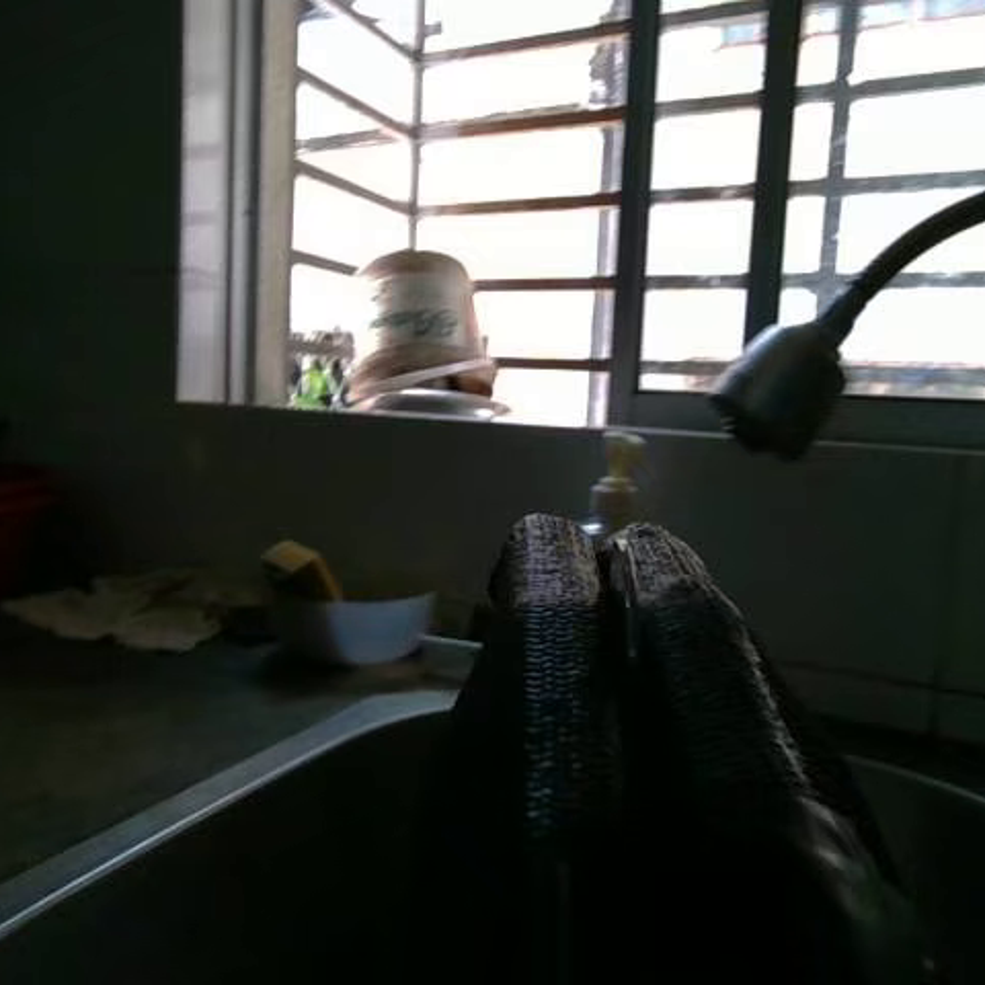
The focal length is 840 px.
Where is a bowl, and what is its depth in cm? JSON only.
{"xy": [339, 635], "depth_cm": 60.8}
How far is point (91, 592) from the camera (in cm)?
81.8
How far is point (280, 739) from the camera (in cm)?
48.9
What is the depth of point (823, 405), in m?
0.361
